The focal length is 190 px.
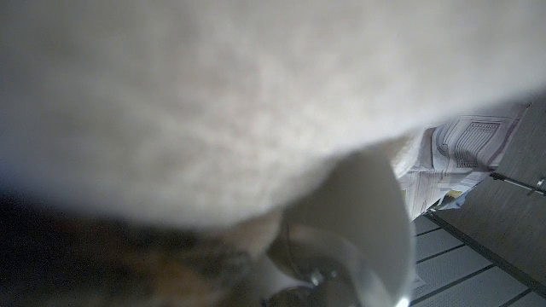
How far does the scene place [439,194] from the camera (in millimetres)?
780

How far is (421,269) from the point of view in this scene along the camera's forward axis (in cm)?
140.3

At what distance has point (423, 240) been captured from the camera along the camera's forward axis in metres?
1.580
